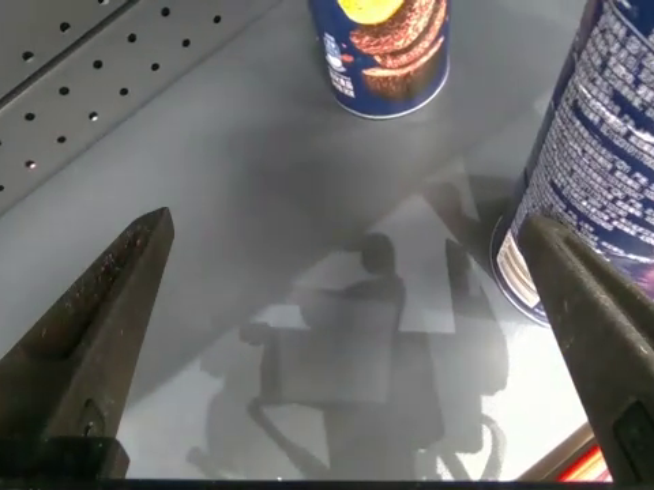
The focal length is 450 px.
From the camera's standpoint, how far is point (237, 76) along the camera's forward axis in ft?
0.867

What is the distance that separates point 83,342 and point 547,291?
102mm

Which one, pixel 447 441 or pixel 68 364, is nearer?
pixel 68 364

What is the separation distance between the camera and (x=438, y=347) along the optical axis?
0.184 m

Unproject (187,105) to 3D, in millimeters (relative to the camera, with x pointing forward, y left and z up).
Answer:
(265, 84, 84)

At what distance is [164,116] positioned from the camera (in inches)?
10.48

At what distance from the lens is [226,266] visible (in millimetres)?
218

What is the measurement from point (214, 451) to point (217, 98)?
19.1 centimetres

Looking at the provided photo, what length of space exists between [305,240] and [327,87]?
0.091 metres

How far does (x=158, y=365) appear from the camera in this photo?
20.7 centimetres

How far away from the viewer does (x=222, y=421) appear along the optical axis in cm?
19.1

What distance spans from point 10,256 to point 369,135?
21.9cm

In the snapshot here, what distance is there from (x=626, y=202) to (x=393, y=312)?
0.106 meters

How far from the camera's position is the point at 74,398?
2.80 inches

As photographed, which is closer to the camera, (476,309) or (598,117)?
(598,117)

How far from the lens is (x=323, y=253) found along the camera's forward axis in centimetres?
21.0

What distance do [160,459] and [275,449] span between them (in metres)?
0.053

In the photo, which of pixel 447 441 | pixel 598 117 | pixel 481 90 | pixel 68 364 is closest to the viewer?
pixel 68 364

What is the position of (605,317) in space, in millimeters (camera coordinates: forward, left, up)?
(86, -53, -14)

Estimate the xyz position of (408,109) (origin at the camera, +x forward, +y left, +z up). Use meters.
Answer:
(0.226, -0.041, 0.068)

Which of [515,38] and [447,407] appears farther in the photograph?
[515,38]

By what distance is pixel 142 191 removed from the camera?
0.248 m

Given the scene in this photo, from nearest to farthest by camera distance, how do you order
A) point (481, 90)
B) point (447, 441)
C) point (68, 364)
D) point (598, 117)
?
point (68, 364), point (598, 117), point (447, 441), point (481, 90)
